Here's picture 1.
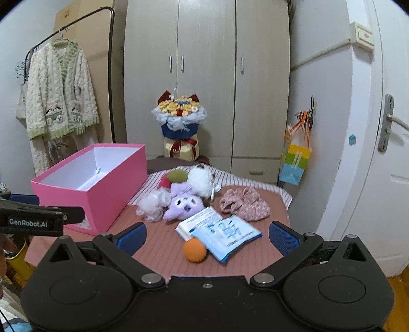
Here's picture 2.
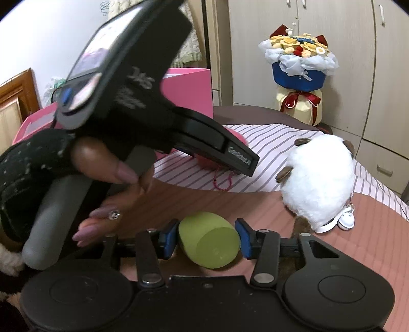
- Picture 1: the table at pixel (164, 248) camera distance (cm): 33.2
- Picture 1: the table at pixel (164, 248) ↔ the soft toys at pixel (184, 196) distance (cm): 12.9
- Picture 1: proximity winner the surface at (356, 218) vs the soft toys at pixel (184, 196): soft toys at pixel (184, 196)
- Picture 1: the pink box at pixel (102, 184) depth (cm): 33.5
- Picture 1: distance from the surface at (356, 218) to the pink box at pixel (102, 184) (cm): 90.9
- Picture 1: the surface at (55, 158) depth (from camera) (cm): 130.6
